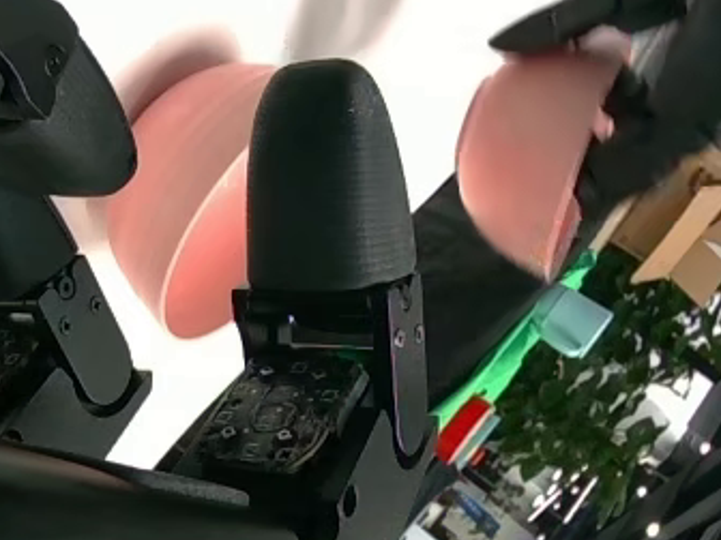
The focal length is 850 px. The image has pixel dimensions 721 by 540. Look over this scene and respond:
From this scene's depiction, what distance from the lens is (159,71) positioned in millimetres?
329

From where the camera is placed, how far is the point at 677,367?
3.685 meters

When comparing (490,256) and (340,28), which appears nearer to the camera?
(340,28)

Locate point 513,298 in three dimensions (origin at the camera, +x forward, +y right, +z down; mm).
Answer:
(1077, 193, 38)

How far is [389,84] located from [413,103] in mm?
59

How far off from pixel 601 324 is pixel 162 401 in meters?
0.743

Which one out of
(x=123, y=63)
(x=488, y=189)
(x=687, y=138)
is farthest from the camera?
(x=488, y=189)

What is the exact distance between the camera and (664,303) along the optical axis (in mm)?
3272

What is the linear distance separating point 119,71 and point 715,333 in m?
3.710

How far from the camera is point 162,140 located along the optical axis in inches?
12.83

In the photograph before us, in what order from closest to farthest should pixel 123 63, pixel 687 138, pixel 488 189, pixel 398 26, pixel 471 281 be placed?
pixel 123 63, pixel 687 138, pixel 488 189, pixel 398 26, pixel 471 281

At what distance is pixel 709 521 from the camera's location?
16.031ft

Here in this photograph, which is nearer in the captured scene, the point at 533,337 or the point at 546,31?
the point at 546,31

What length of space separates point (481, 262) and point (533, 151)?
0.711 m

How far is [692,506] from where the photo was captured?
4.914 m

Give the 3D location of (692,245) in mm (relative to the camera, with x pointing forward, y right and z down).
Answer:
(2129, 819, -59)

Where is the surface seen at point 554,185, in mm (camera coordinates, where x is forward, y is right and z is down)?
(388, 87, -38)

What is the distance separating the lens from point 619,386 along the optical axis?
3.677 metres

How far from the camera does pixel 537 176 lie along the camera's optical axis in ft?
1.280

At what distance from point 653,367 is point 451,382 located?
285.8cm

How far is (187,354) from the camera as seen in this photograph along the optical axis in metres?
0.535

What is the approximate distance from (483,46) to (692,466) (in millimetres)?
4703

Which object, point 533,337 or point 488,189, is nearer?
point 488,189
